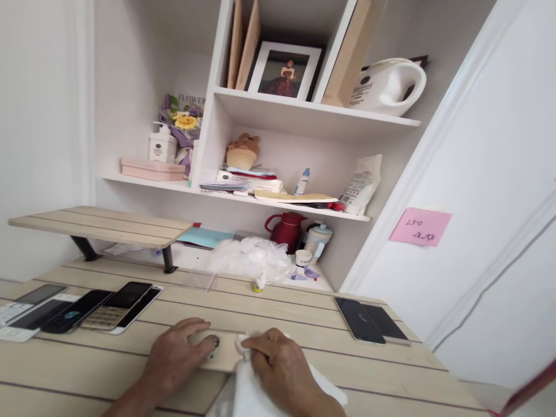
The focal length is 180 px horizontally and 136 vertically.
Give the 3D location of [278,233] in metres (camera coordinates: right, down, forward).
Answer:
(0.000, 0.154, 0.868)

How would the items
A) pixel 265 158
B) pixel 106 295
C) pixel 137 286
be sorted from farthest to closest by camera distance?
pixel 265 158 → pixel 137 286 → pixel 106 295

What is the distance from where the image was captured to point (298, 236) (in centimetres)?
89.3

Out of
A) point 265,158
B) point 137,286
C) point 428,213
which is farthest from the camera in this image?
point 265,158

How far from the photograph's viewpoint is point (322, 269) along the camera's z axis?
0.843 metres

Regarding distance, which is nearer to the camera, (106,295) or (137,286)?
(106,295)

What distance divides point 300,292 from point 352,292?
0.615 feet

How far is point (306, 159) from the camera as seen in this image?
881mm

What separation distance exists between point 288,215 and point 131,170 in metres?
0.648

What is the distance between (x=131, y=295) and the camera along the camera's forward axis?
1.383 ft

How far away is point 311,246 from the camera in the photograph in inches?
31.97

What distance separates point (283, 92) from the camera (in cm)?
52.6

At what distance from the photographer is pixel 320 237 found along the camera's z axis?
0.780m

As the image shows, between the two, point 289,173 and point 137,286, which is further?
point 289,173

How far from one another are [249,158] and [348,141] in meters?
0.449

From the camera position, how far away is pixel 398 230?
1.958ft

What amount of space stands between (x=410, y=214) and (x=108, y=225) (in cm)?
81.5

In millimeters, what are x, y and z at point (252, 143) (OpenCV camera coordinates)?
(-107, -363, 750)

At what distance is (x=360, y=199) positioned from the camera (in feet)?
1.958

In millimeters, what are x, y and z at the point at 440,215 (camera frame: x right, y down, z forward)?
(470, 26, 596)

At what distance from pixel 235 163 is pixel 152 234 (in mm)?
462

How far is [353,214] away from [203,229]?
0.719 m
